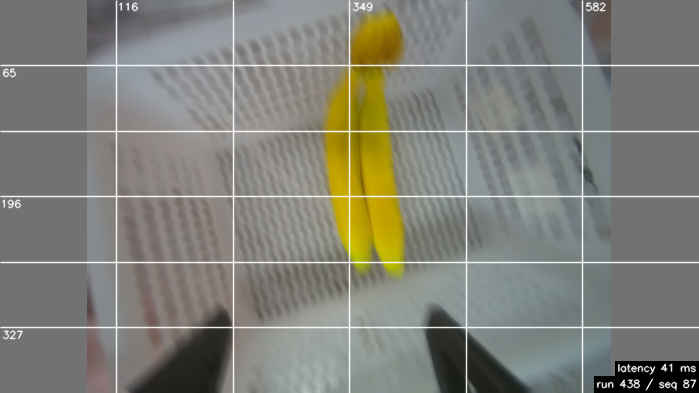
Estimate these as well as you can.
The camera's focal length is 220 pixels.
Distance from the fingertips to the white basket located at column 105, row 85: 7.9in.
